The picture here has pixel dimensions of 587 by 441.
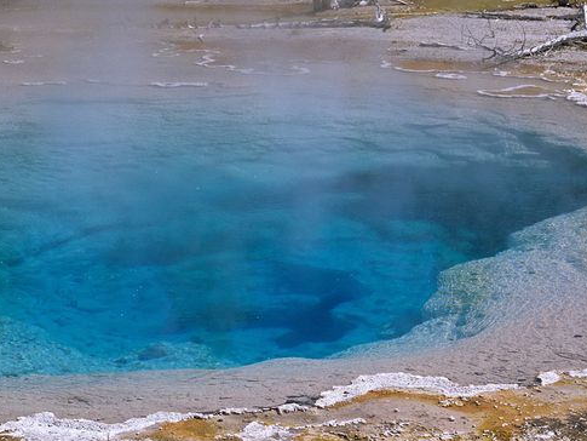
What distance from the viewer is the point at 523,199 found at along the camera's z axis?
660cm

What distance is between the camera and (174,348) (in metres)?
4.90

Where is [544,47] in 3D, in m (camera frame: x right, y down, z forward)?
(2.84, -1.96, 11.16)

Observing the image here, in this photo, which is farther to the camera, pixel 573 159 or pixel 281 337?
pixel 573 159

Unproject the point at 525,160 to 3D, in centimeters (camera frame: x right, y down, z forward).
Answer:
(171, -44, 728)

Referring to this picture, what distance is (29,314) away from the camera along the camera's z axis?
5.39 metres

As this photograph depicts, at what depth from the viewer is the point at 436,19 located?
1460cm

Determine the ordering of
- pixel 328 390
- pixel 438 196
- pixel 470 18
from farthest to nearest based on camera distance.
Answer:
pixel 470 18 > pixel 438 196 > pixel 328 390

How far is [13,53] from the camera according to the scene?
11.9 m

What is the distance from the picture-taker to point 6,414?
3.62 metres

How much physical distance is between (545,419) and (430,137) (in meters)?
4.65

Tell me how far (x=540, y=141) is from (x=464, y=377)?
4095 mm

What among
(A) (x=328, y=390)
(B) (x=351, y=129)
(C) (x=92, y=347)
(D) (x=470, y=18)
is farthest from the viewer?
(D) (x=470, y=18)

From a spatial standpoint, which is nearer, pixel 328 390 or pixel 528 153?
pixel 328 390

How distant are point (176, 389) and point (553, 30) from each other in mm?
10580

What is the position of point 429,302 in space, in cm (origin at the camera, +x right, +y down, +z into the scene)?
(70, 42, 516)

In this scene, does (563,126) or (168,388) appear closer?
(168,388)

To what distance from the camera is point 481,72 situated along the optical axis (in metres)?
10.2

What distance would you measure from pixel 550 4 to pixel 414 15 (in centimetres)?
295

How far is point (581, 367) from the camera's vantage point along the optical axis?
3.91 meters

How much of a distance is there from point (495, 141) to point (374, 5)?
9.85 m

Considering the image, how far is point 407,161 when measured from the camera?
7494mm

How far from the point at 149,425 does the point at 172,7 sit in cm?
1468
